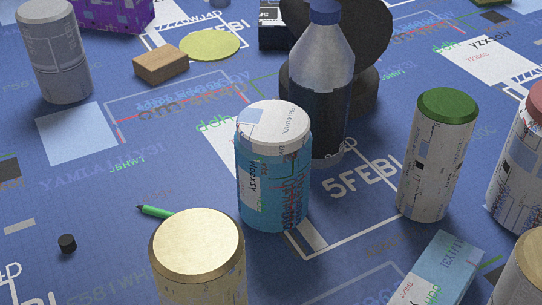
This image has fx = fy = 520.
A string stretched from pixel column 8, row 63 to the can located at column 55, row 50 would measure 18.1 cm.
Between the jar located at column 273, row 164 and the can located at column 55, row 50, the object deeper in the scene is the can.
Looking through the camera, the block located at column 161, row 63 is about 71.2 cm away.
Measured from the camera, the farther of pixel column 461, row 297 and the coaster located at column 210, row 45 is the coaster located at column 210, row 45.
Judging by eye, pixel column 311, row 83 is 51.7 cm from the camera.
The camera is separated from pixel column 8, row 63 by 76.0 cm.
Of pixel column 506, row 167 and pixel column 317, row 150, the camera is closer to pixel column 506, row 167.
